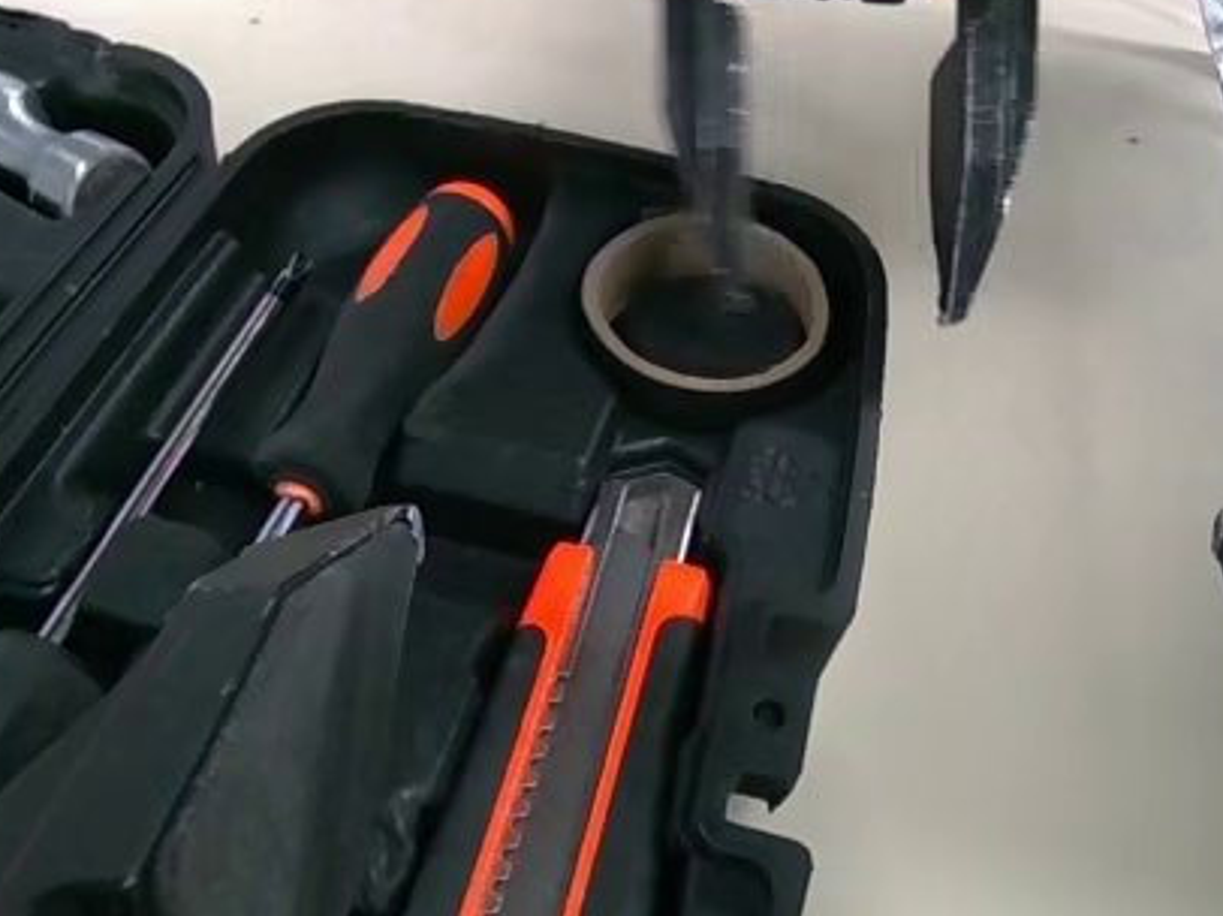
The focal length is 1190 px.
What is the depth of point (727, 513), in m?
0.209
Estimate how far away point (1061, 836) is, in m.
0.200
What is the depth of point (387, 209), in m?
0.265
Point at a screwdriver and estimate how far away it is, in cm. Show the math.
Position in the image: (414, 311)
Opposite edges: (329, 337), (419, 392)
Size in pixels = √((419 − 329)² + (392 − 337)²) = 105 px
Actual size ≈ 2.0 cm
Depth = focal length × actual size ÷ size in pixels = 1190 × 2.0 ÷ 105 = 22.7 cm
